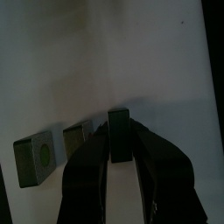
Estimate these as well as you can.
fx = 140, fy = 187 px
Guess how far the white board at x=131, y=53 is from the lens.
0.160 m
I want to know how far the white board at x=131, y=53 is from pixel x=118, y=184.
0.119 m
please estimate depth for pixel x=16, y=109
0.175 m
